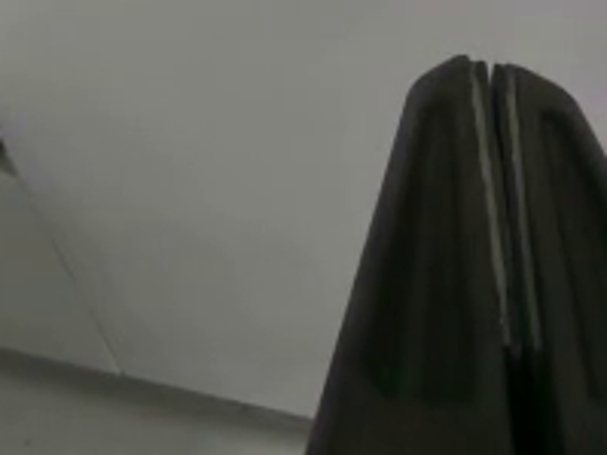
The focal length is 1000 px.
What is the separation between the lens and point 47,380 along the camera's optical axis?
2.669 ft

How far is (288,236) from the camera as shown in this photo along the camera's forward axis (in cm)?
50.9

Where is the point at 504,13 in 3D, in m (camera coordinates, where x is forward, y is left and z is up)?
(0.340, -0.071, 0.075)

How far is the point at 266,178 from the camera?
1.542ft

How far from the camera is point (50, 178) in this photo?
1.731 ft

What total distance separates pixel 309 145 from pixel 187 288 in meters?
0.181

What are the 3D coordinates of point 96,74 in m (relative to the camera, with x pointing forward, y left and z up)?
(0.441, 0.089, 0.067)

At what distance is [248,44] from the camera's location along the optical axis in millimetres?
394

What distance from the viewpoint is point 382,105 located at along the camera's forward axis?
0.402m

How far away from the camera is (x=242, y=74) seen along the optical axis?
1.349 ft

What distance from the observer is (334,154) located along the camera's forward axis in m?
0.440

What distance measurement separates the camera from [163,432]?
0.777 meters

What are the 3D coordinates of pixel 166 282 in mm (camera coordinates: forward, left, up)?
(594, 77, -30)
